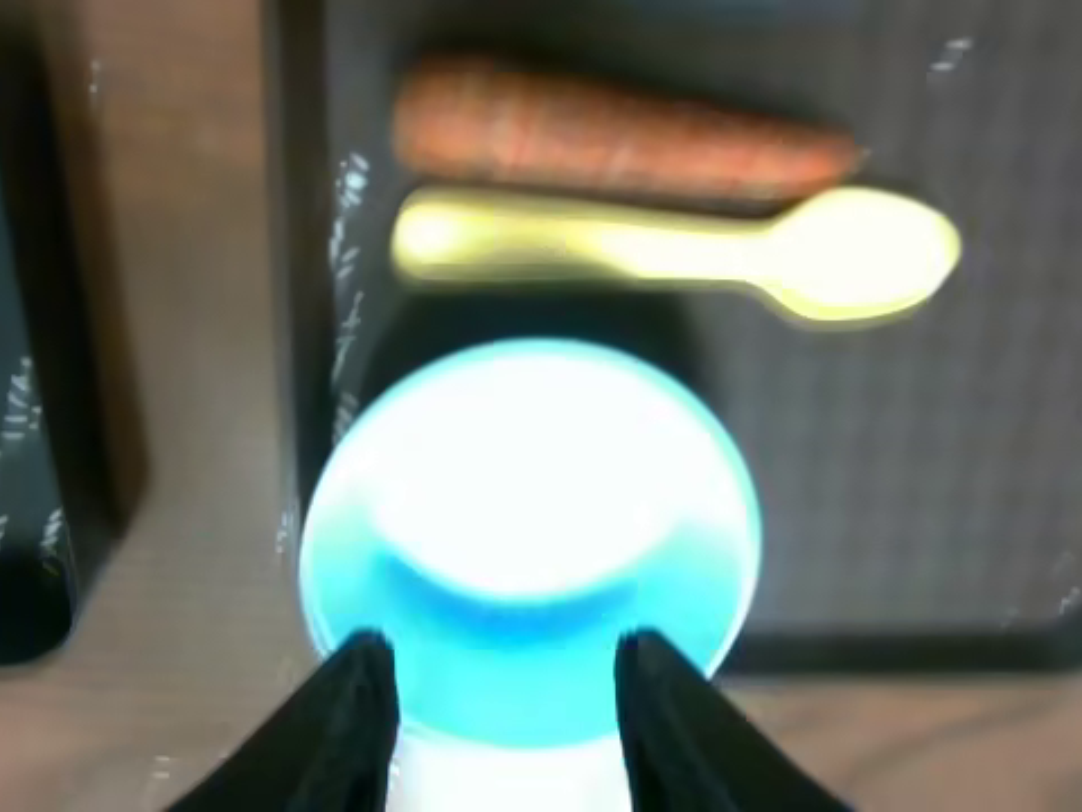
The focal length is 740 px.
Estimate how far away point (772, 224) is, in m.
0.208
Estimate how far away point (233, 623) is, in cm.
24.9
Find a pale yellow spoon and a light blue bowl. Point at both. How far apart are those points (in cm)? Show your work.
Pale yellow spoon: at (846, 260), depth ≈ 21.1 cm
Light blue bowl: at (501, 646), depth ≈ 23.1 cm
Difference in the image plane ≈ 15.5 cm
Depth difference = 23.1 - 21.1 = 2.0 cm
Straight-line distance = √(difference in the image plane² + depth difference²) = √(15.5² + 2.0²) = 15.6 cm
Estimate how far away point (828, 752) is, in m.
0.269
